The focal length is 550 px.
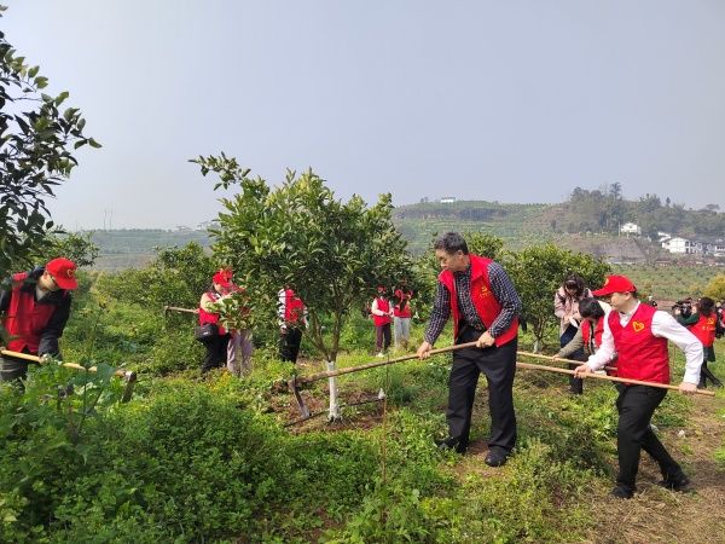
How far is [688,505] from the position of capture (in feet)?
15.9

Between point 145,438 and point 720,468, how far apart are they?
5.67m

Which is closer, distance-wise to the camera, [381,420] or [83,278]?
[381,420]

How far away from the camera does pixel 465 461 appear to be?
17.1 ft

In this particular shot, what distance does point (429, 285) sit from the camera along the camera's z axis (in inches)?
241

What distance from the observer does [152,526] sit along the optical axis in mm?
3055

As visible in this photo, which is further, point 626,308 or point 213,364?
point 213,364

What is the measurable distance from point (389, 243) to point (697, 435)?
461 centimetres

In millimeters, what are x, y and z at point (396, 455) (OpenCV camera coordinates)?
(311, 1655, 4996)

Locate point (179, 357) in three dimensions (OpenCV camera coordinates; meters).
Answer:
(-3.34, 1.55, 10.08)

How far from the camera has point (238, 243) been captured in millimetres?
5551

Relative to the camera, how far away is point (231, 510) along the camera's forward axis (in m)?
3.78

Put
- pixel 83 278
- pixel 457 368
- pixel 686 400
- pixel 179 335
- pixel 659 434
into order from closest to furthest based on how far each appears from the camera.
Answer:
1. pixel 457 368
2. pixel 659 434
3. pixel 686 400
4. pixel 179 335
5. pixel 83 278

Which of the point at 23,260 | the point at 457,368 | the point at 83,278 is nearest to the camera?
the point at 23,260

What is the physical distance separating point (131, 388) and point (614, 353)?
4.35 m

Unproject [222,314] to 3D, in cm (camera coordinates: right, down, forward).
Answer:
(-145, 44, 573)

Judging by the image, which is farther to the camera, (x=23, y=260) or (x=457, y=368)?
(x=457, y=368)

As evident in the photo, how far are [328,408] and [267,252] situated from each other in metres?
2.23

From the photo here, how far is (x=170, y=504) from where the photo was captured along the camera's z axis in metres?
3.33

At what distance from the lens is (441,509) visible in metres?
4.04

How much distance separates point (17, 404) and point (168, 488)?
52.2 inches

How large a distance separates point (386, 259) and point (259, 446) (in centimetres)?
227

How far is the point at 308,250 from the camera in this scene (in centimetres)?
535
